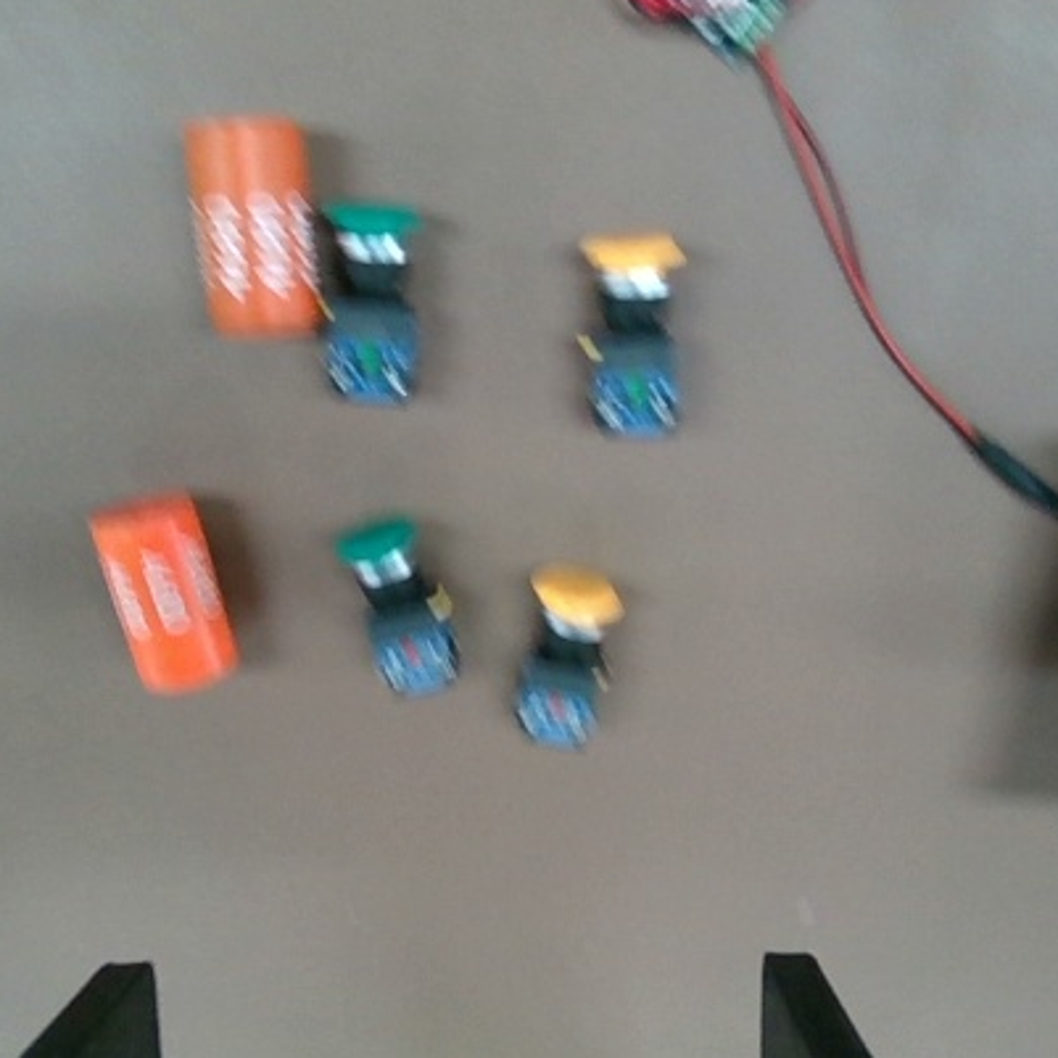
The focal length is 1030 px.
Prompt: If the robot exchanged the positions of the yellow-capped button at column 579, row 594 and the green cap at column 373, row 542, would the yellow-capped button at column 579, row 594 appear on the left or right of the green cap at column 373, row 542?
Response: Left

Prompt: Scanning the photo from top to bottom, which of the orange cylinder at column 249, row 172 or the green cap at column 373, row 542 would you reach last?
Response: The green cap

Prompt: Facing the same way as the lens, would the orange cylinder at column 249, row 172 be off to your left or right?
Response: Left

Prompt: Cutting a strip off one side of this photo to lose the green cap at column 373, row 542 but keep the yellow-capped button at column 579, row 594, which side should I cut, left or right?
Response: Left

